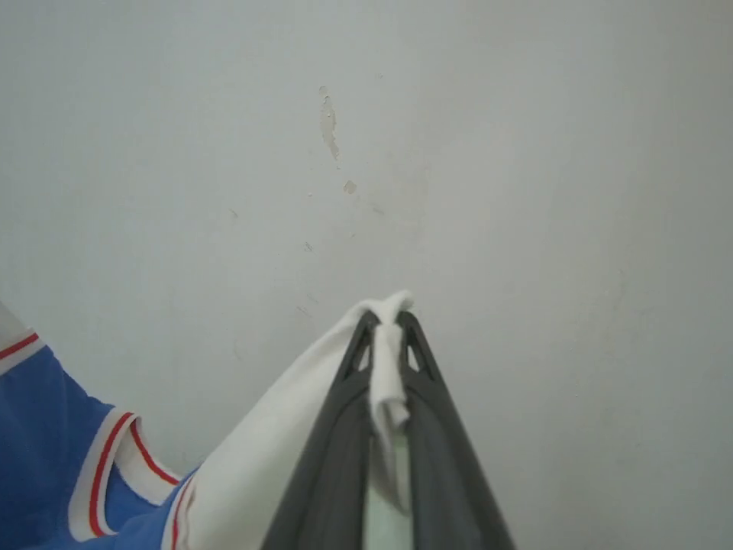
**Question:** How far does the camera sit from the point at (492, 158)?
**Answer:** Roughly 42.1 cm.

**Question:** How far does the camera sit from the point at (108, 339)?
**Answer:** Roughly 68.7 cm.

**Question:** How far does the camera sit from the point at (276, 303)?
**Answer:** Roughly 55.0 cm.

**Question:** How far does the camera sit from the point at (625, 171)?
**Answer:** Roughly 37.9 cm.

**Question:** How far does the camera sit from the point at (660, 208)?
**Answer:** Roughly 37.3 cm.

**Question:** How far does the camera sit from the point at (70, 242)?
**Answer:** Roughly 66.8 cm.

